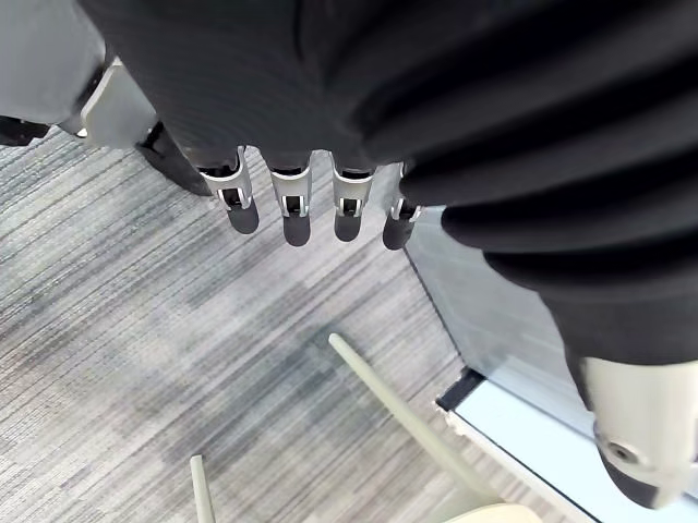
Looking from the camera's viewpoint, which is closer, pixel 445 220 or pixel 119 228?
pixel 445 220

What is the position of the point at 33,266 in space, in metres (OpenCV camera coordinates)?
(-0.458, -0.011, 0.464)

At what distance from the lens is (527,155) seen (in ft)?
0.211

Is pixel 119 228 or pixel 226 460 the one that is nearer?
pixel 119 228

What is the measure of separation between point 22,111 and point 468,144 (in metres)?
0.269

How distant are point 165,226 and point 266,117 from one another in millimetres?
520

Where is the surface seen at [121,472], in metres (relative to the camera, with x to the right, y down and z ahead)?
(-0.413, 0.346, 0.576)

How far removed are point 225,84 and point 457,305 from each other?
661mm

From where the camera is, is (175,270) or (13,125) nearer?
(13,125)

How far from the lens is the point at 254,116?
7.5cm

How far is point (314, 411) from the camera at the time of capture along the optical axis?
27.97 inches

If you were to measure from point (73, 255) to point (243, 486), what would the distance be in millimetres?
539

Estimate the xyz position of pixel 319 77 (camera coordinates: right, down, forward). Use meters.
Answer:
(-0.007, -0.036, 0.061)

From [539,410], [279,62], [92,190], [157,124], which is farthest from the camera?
[539,410]

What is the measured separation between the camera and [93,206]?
1.561 ft

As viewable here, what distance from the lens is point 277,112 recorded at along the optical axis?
73 millimetres

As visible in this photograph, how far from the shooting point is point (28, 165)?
1.434 feet

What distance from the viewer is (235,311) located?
58.3cm

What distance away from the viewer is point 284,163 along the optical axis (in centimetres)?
12.8

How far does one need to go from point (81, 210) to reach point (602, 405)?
2.013 ft

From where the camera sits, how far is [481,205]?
81mm

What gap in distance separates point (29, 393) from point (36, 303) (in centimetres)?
14.2

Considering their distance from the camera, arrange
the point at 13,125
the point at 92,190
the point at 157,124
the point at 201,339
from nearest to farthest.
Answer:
the point at 13,125 < the point at 157,124 < the point at 92,190 < the point at 201,339
